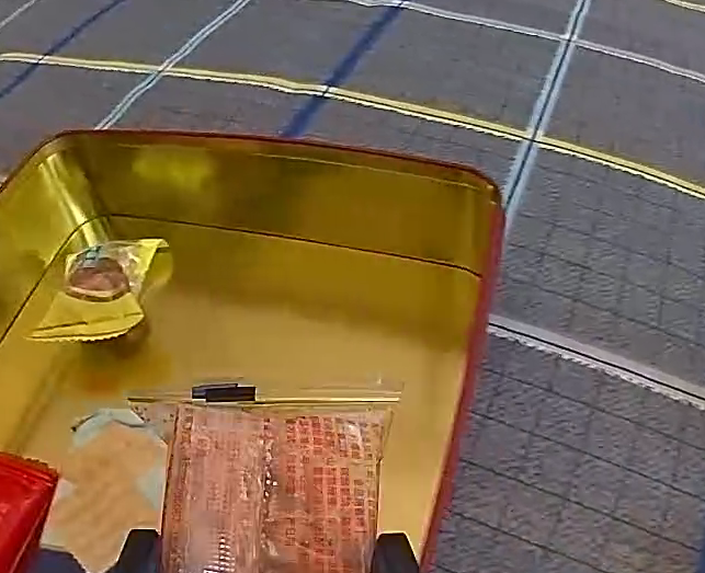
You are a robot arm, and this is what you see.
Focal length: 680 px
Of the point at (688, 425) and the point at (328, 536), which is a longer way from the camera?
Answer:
The point at (688, 425)
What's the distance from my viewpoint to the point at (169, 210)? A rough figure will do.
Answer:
27 centimeters
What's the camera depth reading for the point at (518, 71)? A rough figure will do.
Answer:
34 centimeters
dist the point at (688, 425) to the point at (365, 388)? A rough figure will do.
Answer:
11 centimeters
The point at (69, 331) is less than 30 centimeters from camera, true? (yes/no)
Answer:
Yes
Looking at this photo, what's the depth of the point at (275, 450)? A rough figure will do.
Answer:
12 centimeters
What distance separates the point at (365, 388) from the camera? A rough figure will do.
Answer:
22 centimeters
